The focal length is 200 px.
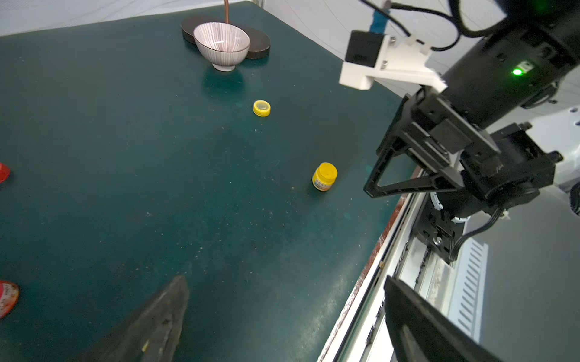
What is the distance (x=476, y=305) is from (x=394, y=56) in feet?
1.08

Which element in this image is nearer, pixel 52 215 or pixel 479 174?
pixel 52 215

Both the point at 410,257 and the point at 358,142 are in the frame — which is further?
the point at 358,142

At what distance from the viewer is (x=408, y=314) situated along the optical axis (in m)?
0.07

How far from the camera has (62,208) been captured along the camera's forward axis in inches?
9.41

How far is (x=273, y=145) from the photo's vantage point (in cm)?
36.0

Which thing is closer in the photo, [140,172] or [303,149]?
[140,172]

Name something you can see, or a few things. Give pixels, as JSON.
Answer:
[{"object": "bowl", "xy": [221, 43]}]

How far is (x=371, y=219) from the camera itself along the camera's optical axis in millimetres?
320

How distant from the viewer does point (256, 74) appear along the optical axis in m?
0.46

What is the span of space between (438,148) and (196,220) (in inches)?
10.65

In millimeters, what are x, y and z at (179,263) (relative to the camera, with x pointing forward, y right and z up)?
(234, -124, -95)

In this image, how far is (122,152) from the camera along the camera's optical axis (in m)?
0.29

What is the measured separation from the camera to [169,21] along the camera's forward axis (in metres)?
0.51

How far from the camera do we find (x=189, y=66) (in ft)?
1.41

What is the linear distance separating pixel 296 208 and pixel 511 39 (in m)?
0.26

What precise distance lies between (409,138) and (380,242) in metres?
0.18

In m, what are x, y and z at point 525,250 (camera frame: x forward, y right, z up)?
(0.345, 0.405, -0.121)
